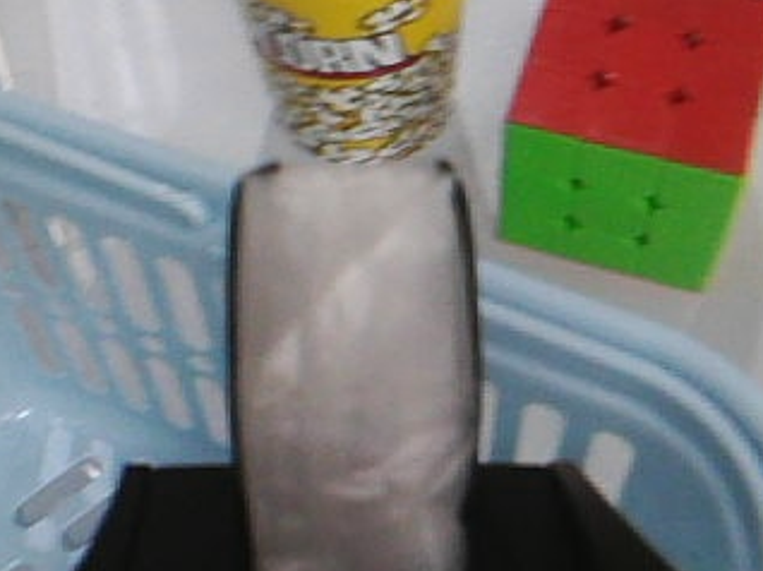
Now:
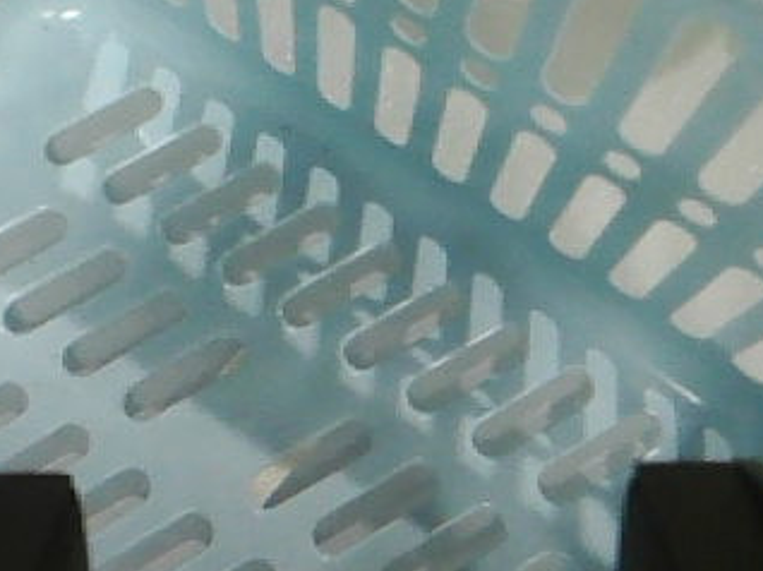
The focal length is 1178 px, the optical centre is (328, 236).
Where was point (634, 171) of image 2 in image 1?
hidden
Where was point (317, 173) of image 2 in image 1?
hidden
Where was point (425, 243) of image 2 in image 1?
hidden
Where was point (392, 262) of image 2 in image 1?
hidden
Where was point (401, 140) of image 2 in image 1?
hidden
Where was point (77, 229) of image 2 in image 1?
out of view
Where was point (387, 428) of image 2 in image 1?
out of view
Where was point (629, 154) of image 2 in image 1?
hidden
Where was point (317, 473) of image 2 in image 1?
out of view
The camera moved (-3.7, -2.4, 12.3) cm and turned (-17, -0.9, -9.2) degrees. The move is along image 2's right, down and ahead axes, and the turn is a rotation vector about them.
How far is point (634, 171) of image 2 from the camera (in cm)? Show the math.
In image 1: hidden, so can't triangulate
Estimated depth ≈ 26.1 cm
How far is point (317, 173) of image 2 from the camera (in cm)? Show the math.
In image 1: hidden, so can't triangulate
Estimated depth ≈ 35.1 cm
